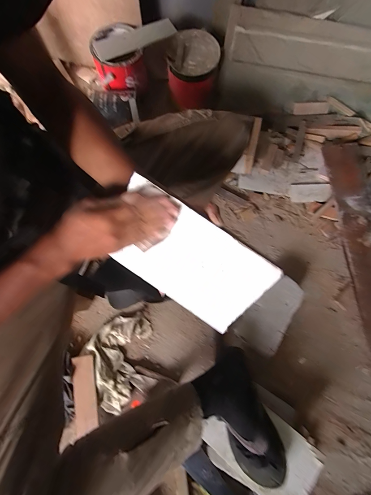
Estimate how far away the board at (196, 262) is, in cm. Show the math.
Edges: (127, 184), (275, 283)
Physical size ≈ 27.0 cm
Apparent size = √((275 - 127)² + (283 - 184)²) = 178 px
Focal length ≈ 250 px
Depth = focal length × physical size / apparent size = 250 × 27.0 / 178 = 37.9 cm
